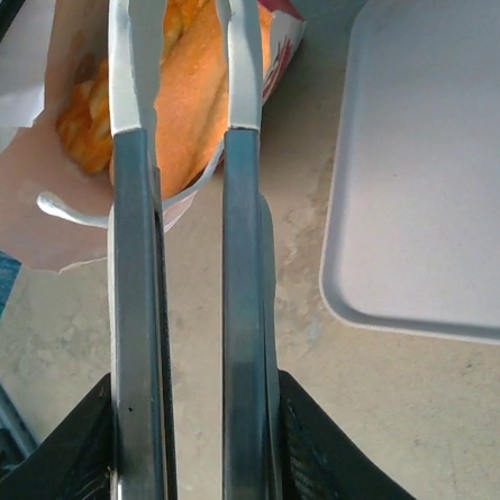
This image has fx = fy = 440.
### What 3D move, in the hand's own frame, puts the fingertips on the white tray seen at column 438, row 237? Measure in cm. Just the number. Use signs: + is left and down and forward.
-15.1, 5.0, 17.5

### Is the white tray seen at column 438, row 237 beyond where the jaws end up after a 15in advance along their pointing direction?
No.

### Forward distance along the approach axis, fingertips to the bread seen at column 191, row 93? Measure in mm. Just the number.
249

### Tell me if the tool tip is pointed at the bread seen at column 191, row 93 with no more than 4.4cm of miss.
Yes.

